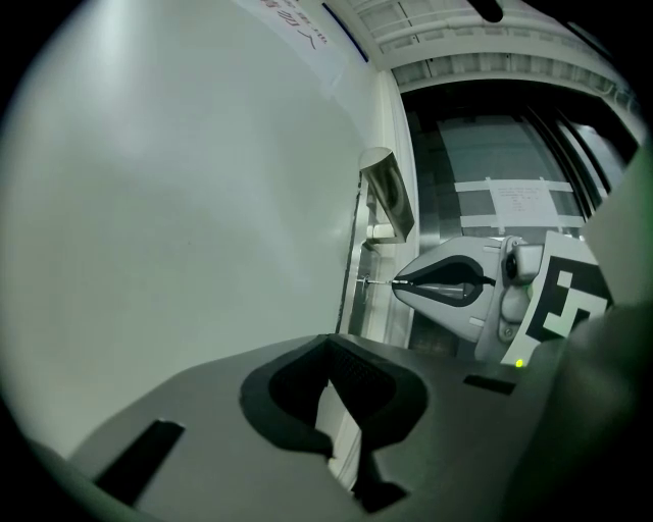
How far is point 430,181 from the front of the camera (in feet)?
1.78

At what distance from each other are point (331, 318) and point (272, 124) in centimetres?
18.0

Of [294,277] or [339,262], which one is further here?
[339,262]

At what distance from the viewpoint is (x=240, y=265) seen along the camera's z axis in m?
0.08

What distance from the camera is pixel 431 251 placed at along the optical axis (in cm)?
14.2

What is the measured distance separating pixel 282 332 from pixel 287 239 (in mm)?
77

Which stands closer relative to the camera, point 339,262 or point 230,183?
point 230,183

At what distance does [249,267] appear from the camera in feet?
0.29

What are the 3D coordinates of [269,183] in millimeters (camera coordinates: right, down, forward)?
(-39, -54, 96)

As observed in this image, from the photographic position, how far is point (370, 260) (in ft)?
0.66

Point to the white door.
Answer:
(184,203)

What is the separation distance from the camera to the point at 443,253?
5.14 inches

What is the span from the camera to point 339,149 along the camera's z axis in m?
0.16

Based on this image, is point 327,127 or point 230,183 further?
point 327,127

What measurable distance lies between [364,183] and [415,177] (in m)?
0.25

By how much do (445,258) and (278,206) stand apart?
155mm

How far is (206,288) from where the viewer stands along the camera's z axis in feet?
0.22

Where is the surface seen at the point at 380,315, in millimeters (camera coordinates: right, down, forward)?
(80, 84, 219)
